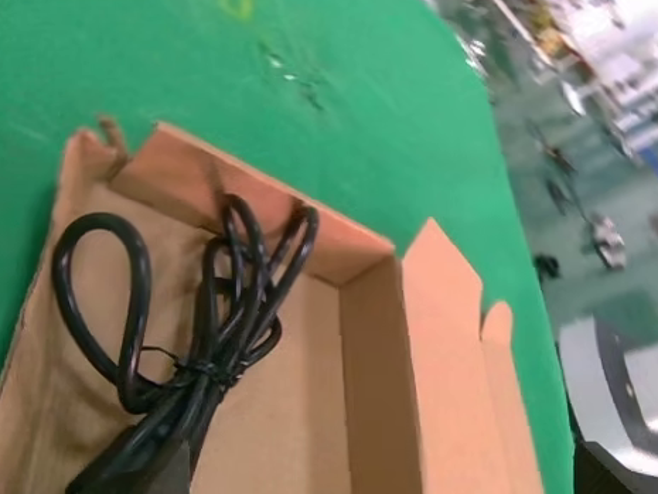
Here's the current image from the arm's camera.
- Depth-wise, which is further back, point (x=242, y=262) or point (x=529, y=425)? Reply in plain English.
- Given point (x=242, y=262) and point (x=529, y=425), the farther one from the lens is point (x=529, y=425).
- what's the real distance point (x=147, y=341) to point (x=377, y=266)
(in centimetres) Round it. Reply in plain English.
- Straight-line distance, point (x=147, y=341) to point (x=377, y=266): 16 cm.
- Would you say point (x=586, y=357) is behind point (x=583, y=44), depth-wise, from the camera's view? (Y/N)
- N
- What distance separates point (x=511, y=21) from the camera (centimetres)? Round it. Reply in plain English.
- The range from the camera to point (x=511, y=21) is 429 cm.
- What's the depth to point (x=377, y=266) (centimetres)? Round it. Reply in plain English.
- Relative to the camera, point (x=377, y=266) sits at a depth of 37 cm.
